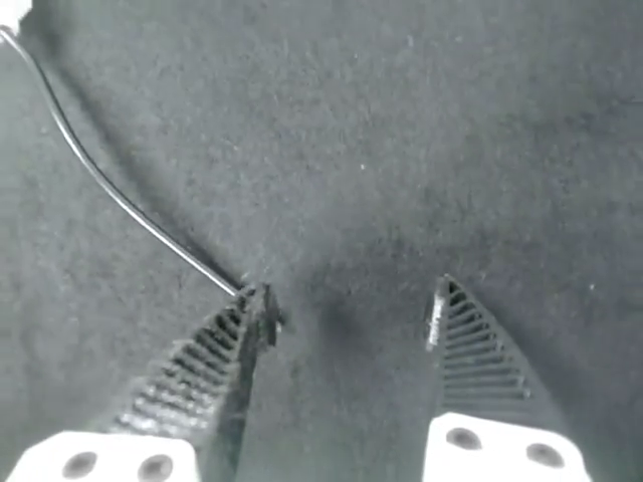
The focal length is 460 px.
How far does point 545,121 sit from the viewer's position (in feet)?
0.454

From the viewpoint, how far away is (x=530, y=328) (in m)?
0.135

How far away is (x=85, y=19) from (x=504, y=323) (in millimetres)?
167

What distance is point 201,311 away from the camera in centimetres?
14.5

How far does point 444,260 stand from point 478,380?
0.053 m

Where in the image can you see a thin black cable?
(112, 192)

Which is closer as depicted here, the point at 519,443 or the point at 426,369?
the point at 519,443

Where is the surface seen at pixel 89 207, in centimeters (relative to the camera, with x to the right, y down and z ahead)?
(-7.4, -0.9, 15.0)

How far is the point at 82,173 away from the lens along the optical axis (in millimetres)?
151

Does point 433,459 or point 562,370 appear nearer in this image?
point 433,459

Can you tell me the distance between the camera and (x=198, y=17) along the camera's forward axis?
150 mm

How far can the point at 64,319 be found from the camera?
0.488 ft

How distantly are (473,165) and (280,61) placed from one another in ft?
0.226

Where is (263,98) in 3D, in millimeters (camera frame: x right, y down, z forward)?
(-17, -44, 147)

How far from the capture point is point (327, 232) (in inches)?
5.60

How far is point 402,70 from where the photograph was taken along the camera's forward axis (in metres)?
0.143

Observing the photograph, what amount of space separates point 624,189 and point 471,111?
5.0 centimetres

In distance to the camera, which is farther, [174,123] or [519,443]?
[174,123]
